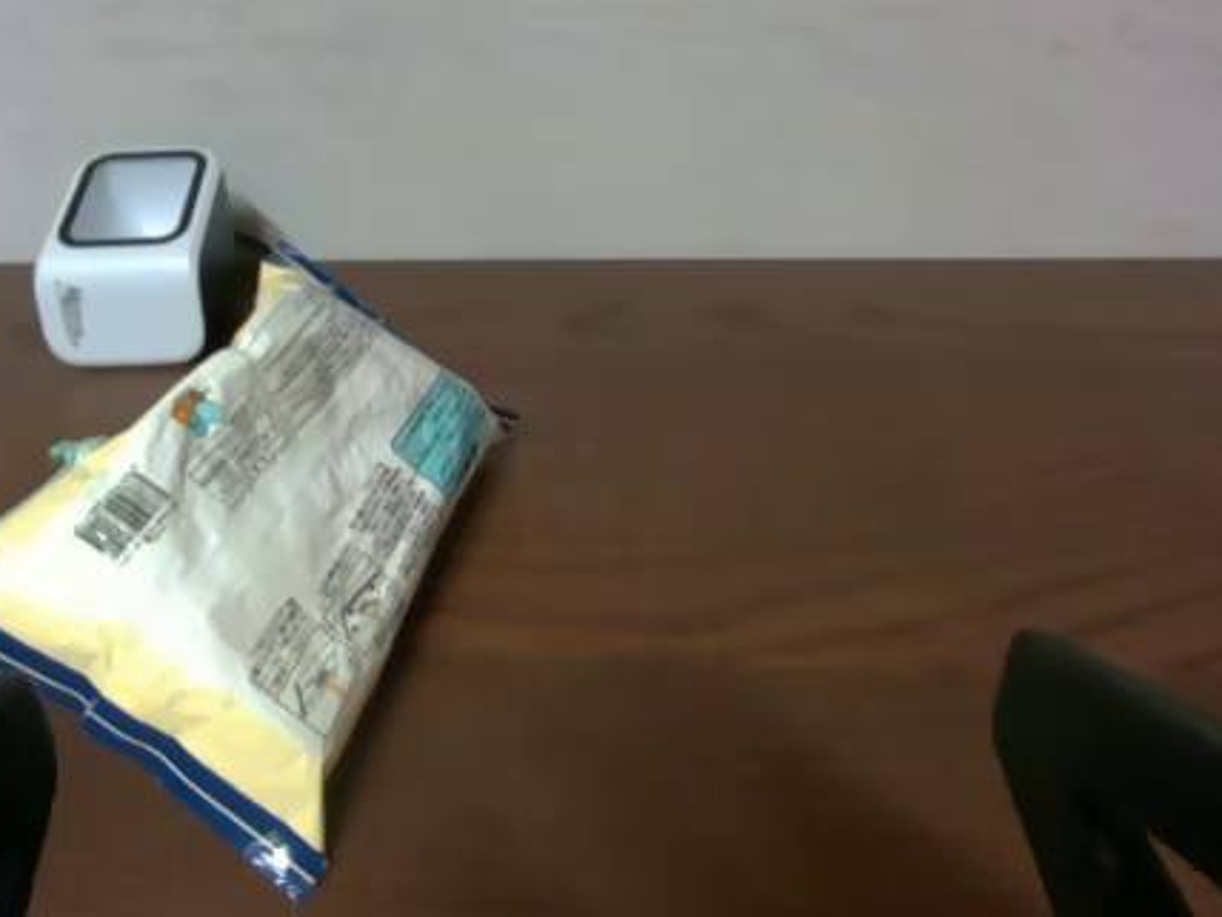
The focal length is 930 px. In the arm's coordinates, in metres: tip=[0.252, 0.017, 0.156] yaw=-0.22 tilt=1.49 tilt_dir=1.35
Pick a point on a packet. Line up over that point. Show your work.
Packet: pixel (195, 584)
Where the gripper would land: below the image
Error right in the image ≈ -0.087 m
Error up in the image ≈ 0.134 m
Image right, in the arm's axes = (cos(yaw), sin(yaw)) = (cos(-0.22), sin(-0.22)) = (0.976, -0.218)
Image up, in the arm's axes = (-sin(yaw), cos(yaw)) = (0.218, 0.976)
Move = error right · image right + error up · image up = -0.087 · (0.976, -0.218) + 0.134 · (0.218, 0.976) = (-0.056, 0.150) m
Goal = tip + move = (0.252, 0.017) + (-0.056, 0.150) = (0.196, 0.167) m
Length of the move = √((-0.056)² + 0.150²) = 0.160 m
Lined up already (within 0.02 m)? 0.160 ≥ 0.02, so no
